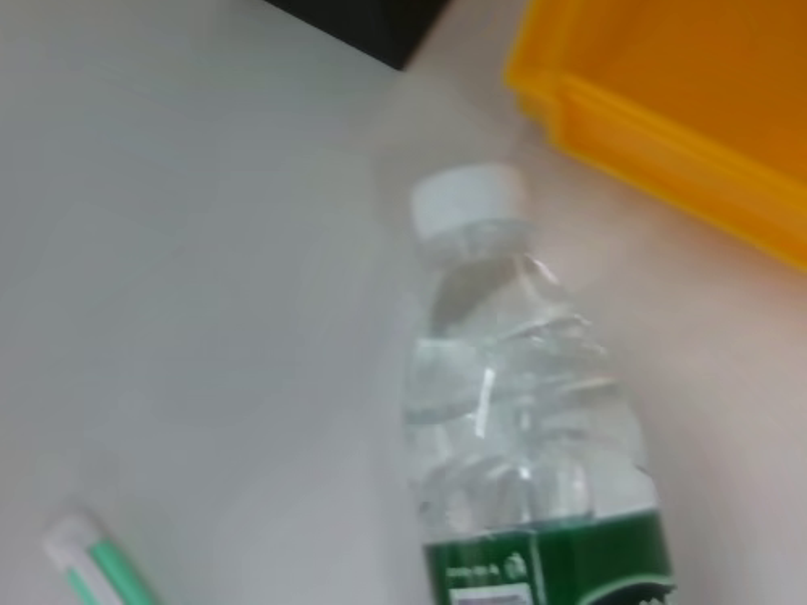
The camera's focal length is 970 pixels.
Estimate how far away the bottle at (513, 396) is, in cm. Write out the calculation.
Actual size ~ 5.9 cm
Opposite edges: (403, 420), (613, 376)
Size in the image = sqrt((613 - 403)**2 + (420 - 376)**2) = 215 px
Distance = focal length * actual size / size in the image = 970 * 5.9 / 215 = 26.6 cm
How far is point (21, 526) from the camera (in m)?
0.308
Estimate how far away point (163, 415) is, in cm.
30.9
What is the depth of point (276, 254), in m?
0.316
